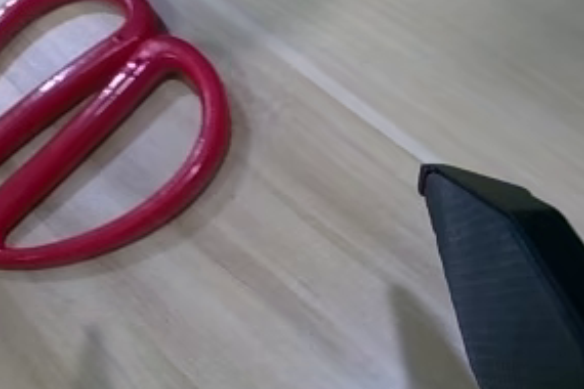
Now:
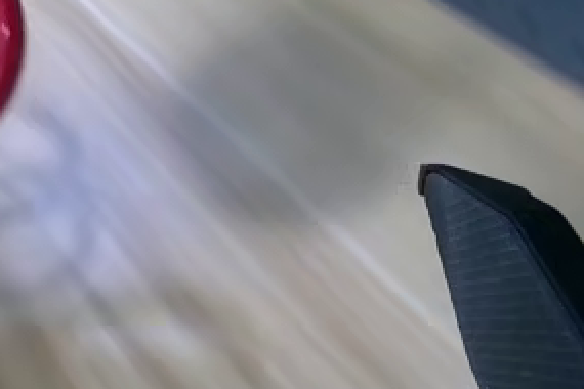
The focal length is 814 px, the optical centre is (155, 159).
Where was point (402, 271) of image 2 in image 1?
[348, 69]
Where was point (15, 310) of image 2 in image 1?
out of view
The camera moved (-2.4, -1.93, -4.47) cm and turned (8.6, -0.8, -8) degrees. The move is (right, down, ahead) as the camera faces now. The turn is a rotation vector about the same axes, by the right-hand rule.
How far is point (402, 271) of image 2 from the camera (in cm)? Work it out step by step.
Same point in image 1: (348, 69)
Lens distortion: small
With the camera's turn undone = (348, 69) rotated by (-8.6, 0.8, 8) degrees = (362, 220)
Parallax in y = 220 − 271 = -51 px
Pixels from centre = 220 − 159 = 61 px
Depth = (focal length × move down − pixels from centre × move ahead) / parallax = (814 × (-1.93) − 61 × (-4.47)) / (-51) = (-1571.02 − (-272.67)) / (-51) = -1298.35 / (-51) = 25.5 cm
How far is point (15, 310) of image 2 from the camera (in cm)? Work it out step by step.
Same point in image 1: out of view, so can't triangulate
Depth ≈ 27.1 cm
